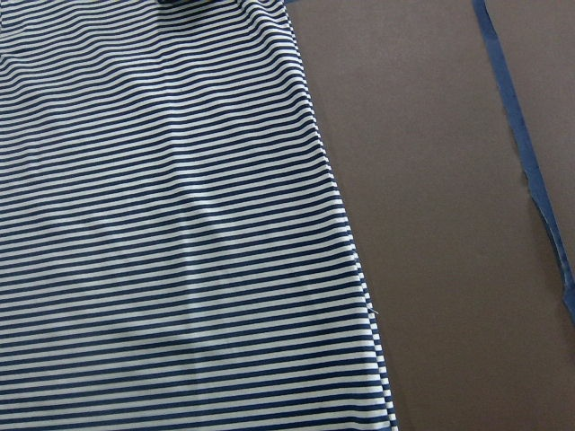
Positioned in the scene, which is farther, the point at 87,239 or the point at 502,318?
the point at 87,239

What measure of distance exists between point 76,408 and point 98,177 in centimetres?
16.1

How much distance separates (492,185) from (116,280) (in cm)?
26.1

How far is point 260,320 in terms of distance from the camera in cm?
26.8

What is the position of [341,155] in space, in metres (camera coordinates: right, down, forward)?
(0.037, -0.041, 0.290)

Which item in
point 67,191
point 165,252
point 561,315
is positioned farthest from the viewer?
point 67,191

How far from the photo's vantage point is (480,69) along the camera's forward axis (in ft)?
0.949

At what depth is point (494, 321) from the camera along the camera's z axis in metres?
0.248

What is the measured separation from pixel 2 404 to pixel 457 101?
373 mm

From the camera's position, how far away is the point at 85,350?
0.922 ft

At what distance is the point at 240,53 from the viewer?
324 millimetres

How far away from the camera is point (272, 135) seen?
0.986ft

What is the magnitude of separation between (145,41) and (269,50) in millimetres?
106

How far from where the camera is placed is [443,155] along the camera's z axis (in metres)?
0.278

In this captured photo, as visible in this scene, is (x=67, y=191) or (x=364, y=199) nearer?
(x=364, y=199)

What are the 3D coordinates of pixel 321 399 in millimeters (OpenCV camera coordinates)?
(20, 112, 250)

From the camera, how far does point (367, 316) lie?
0.830ft

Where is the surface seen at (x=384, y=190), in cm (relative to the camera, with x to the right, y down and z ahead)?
(6.5, -1.6, 27.9)

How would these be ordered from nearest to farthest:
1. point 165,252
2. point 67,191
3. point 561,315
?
point 561,315 < point 165,252 < point 67,191

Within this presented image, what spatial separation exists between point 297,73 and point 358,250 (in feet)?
0.443

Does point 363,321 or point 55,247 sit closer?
point 363,321

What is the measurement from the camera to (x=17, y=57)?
0.353m

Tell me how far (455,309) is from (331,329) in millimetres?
76
